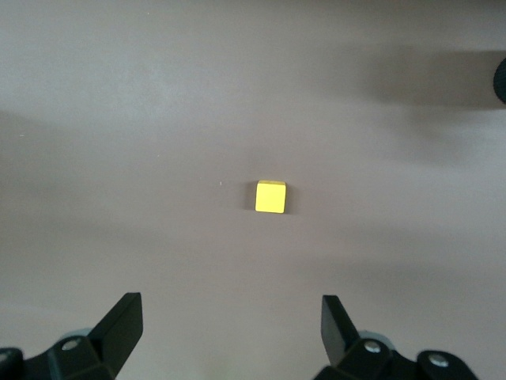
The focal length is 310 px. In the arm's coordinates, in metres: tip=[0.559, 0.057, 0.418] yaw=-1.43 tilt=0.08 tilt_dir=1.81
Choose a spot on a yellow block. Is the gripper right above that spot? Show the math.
Yellow block: pixel (271, 191)
Where the gripper would land: (264, 198)
Offset right in the image ≈ 0.013 m
Offset up in the image ≈ 0.011 m
Image right, in the arm's axes = (cos(yaw), sin(yaw)) = (cos(-1.43), sin(-1.43)) = (0.140, -0.990)
Image up, in the arm's axes = (-sin(yaw), cos(yaw)) = (0.990, 0.140)
Move = offset right × image right + offset up × image up = 0.013 × (0.140, -0.990) + 0.011 × (0.990, 0.140) = (0.013, -0.011) m
Target = tip + move = (0.559, 0.057) + (0.013, -0.011) = (0.572, 0.046) m
Distance to move = √(0.013² + (-0.011)²) = 0.017 m
Lined up (within 0.02 m)? 0.017 < 0.02, so yes
